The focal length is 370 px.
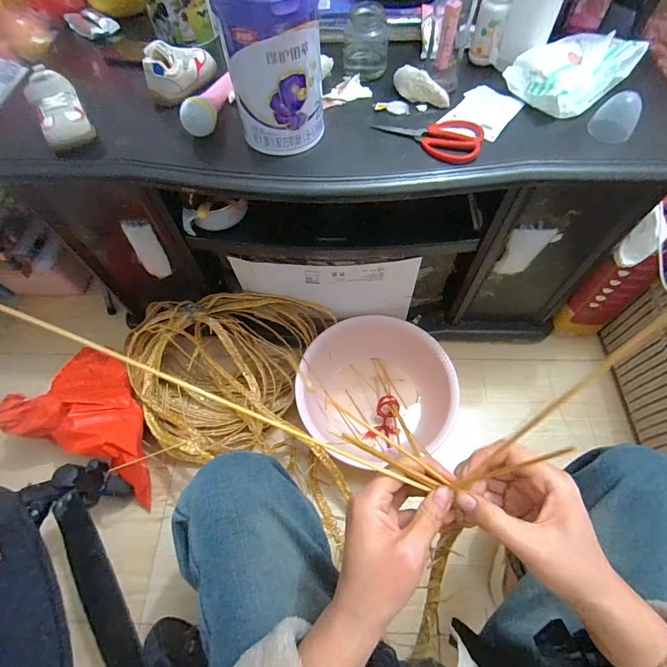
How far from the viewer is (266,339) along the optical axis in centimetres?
88.0

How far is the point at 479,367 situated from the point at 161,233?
32.15 inches

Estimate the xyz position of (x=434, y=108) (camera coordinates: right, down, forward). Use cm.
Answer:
(16.2, -36.2, 58.8)

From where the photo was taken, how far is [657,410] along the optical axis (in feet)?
2.581

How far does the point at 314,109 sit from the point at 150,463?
76.8cm

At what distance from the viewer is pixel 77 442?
2.302 feet

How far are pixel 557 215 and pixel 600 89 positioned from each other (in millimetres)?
186

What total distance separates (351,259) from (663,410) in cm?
73.2

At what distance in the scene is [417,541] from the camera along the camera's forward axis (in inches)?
10.68

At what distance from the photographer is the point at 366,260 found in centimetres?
73.7

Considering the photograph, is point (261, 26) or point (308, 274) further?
point (308, 274)

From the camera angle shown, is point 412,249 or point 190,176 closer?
point 190,176

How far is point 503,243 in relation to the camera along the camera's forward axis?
0.706 metres

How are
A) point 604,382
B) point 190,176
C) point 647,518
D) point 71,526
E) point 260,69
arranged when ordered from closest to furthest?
1. point 647,518
2. point 260,69
3. point 190,176
4. point 71,526
5. point 604,382

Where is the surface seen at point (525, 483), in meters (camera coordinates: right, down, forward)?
(0.156, 0.121, 0.297)

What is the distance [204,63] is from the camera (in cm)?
62.0

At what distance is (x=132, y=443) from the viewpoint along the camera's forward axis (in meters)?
0.738

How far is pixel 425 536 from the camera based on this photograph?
10.77 inches

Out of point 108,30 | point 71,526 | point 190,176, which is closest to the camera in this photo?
point 190,176

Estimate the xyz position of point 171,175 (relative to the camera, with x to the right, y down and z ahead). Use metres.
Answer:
(-0.247, -0.241, 0.557)

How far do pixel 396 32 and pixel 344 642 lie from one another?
2.856 feet

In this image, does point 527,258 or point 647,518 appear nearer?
point 647,518

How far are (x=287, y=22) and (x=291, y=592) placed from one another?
0.629 meters
